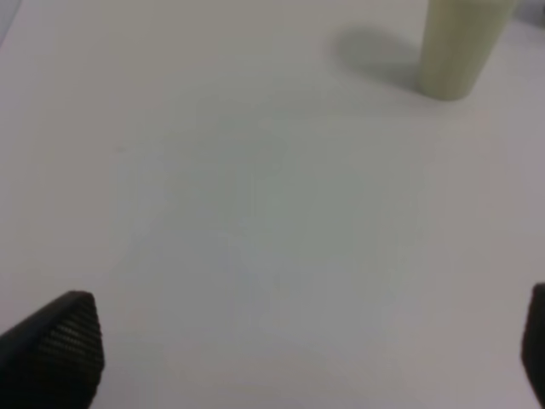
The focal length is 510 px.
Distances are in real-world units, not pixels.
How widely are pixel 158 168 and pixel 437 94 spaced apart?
234mm

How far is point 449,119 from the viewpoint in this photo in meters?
0.427

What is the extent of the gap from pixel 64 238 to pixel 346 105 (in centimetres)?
24.5

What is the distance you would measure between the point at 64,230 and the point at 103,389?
0.122 meters

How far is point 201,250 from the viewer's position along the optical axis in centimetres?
35.6

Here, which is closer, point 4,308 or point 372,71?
point 4,308

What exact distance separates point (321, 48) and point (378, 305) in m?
0.260

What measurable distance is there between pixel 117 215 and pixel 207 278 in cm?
8.6

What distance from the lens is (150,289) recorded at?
338mm

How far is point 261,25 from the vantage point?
0.504m

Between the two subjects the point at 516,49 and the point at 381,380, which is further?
the point at 516,49

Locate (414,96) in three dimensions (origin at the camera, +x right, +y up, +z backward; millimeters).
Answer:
(117, 95, -444)

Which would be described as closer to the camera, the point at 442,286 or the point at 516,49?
the point at 442,286

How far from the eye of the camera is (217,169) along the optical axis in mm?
400

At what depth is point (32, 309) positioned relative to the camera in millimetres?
328

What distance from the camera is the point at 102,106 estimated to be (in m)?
0.440

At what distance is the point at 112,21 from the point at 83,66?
0.222 feet

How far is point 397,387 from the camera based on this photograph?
0.986ft

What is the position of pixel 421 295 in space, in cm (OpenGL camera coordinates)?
(9.3, -5.7, -33.7)

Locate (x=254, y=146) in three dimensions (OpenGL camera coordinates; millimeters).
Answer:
(-19, 49, -414)

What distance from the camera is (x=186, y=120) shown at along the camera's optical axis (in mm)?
430
